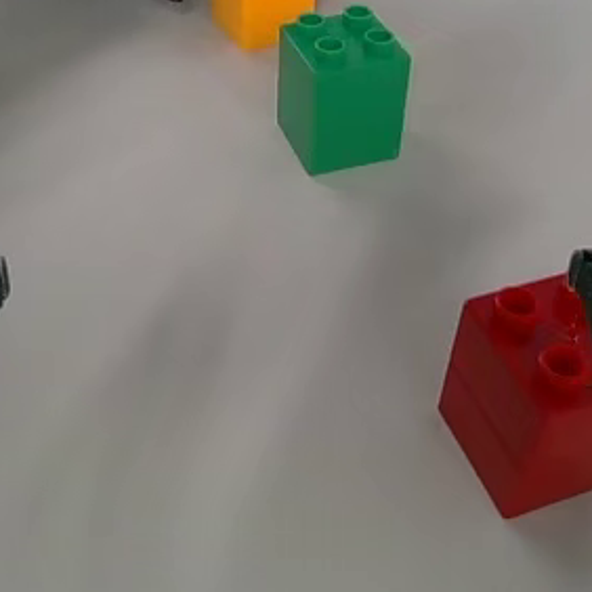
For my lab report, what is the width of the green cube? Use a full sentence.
The true width of the green cube is 1.6in.
